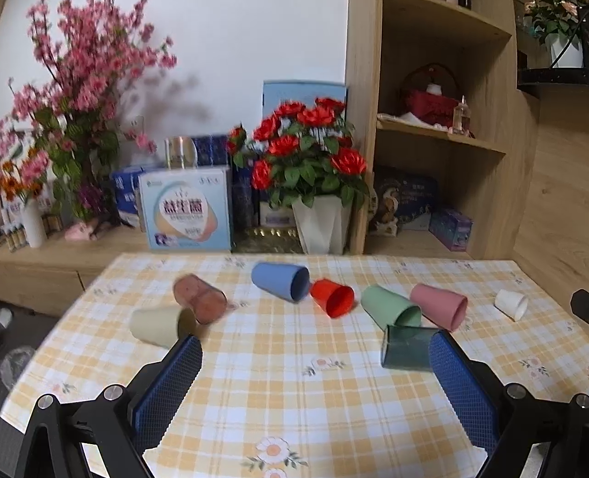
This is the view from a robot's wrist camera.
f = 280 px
- What is the depth value of the teal cup at (407,346), in inches? No need to be exact. Use a full sentence.
- The teal cup at (407,346) is at a depth of 14 inches.
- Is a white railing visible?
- no
